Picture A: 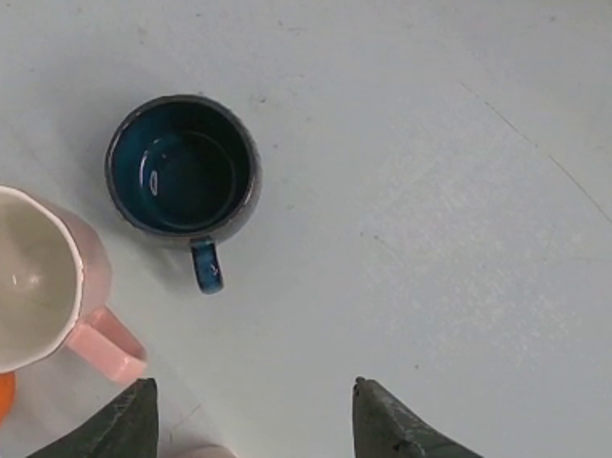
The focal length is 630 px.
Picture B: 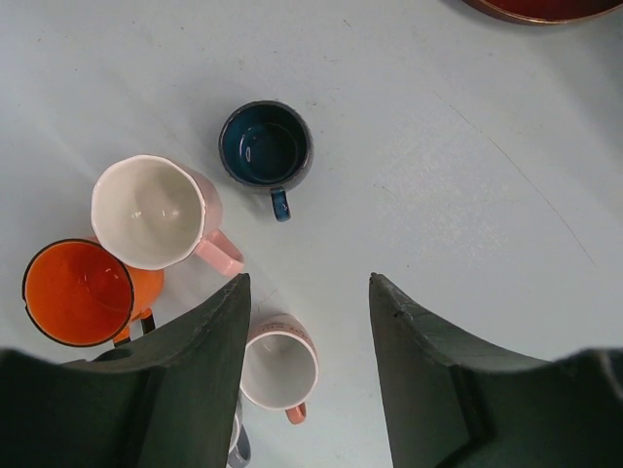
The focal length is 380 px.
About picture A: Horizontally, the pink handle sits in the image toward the left.
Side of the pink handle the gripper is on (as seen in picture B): right
